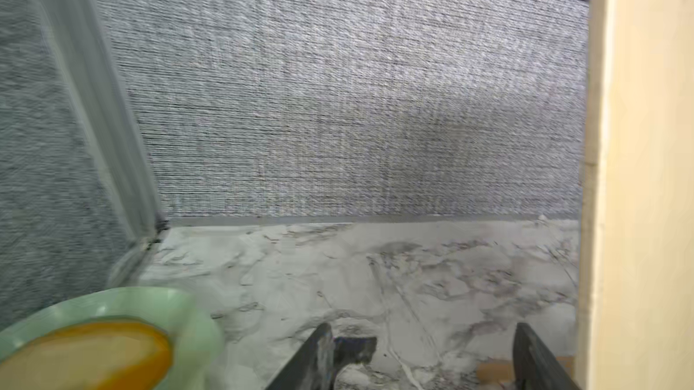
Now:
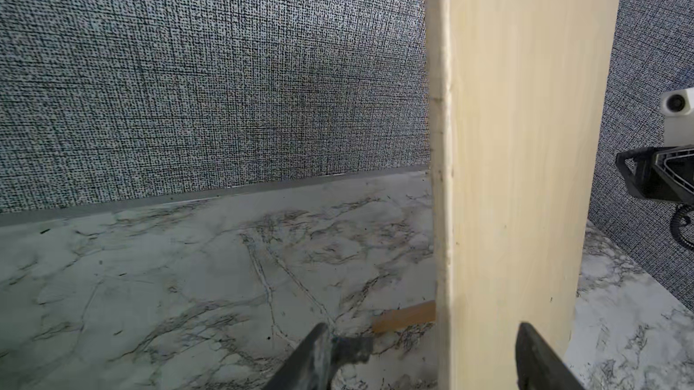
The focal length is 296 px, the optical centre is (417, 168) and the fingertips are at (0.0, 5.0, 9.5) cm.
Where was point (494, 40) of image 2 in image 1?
[642, 113]
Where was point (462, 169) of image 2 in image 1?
[608, 224]
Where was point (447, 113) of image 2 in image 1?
[600, 176]
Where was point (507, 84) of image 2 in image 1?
[653, 149]
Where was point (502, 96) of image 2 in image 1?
[647, 160]
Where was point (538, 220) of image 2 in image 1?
[684, 288]
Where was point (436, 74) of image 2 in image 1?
[591, 145]
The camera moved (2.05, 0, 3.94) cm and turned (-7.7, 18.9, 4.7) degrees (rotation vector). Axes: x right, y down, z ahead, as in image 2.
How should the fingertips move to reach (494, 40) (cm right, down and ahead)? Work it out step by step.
Same point in image 1: (642, 113)
Lens distortion: small, but non-square pixels can throw off triangulation
Depth by eye ~ 10.8 cm
Right of the camera ~ 2.8 cm
Down from the camera ~ -4.4 cm
Offset = (right, down, depth) - fingertips = (2.8, -4.4, 10.8) - (0.0, 5.0, 9.5) = (2.8, -9.4, 1.3) cm
Would closing now pinch that exact spot? no
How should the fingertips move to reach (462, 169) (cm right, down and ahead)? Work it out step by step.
Same point in image 1: (608, 224)
Lens distortion: small
With the camera's turn undone = (608, 224) rotated by (7.7, -18.9, -4.7) degrees = (491, 169)
Parallax in x = 491 - 462 = 29 px
Pixels from centre = 491 - 417 = 74 px
Depth = (focal length * move right - pixels from centre * move ahead) / parallax = (296 * 2.05 - 74 * 3.94) / 29 = (606.8 - 291.56) / 29 = 315.24 / 29 = 10.9 cm
Right of the camera = (x - centre x) * depth / focal length = (462 - 417) * 10.9 / 296 = 1.7 cm
Down from the camera = (y - centre y) * depth / focal length = (169 - 168) * 10.9 / 296 = 0.0 cm
Offset = (right, down, depth) - fingertips = (1.7, 0.0, 10.9) - (0.0, 5.0, 9.5) = (1.7, -5.0, 1.4) cm
Would closing now pinch that exact spot? no
